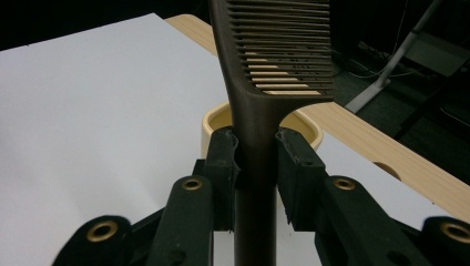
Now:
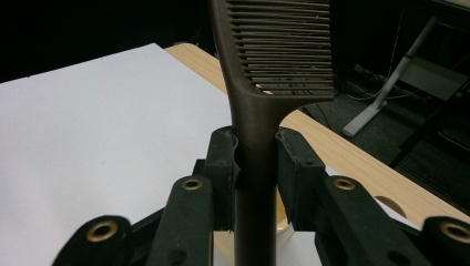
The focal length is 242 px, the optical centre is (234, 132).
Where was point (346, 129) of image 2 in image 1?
[348, 107]
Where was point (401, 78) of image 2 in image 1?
[406, 55]
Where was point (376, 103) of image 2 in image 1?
[379, 81]
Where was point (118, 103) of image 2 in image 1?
[119, 72]
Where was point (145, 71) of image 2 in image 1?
[146, 41]
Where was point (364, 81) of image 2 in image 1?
[367, 59]
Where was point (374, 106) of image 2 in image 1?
[377, 85]
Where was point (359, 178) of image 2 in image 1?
[359, 146]
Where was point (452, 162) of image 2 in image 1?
[452, 140]
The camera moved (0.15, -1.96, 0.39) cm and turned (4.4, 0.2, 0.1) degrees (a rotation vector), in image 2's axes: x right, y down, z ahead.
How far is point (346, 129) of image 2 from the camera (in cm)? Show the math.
Same point in image 1: (348, 107)
Lens distortion: small
With the camera's turn undone = (348, 107) rotated by (-4.4, -0.2, -0.1) degrees = (346, 126)
Parallax in y = 126 - 129 = -3 px, too small to triangulate
Depth ≈ 135.5 cm
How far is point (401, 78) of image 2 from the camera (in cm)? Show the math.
Same point in image 1: (406, 55)
Lens distortion: small
With the camera's turn undone = (406, 55) rotated by (-4.4, -0.2, -0.1) degrees = (401, 75)
Parallax in y = 75 - 78 = -3 px, too small to triangulate
Depth ≈ 135.1 cm
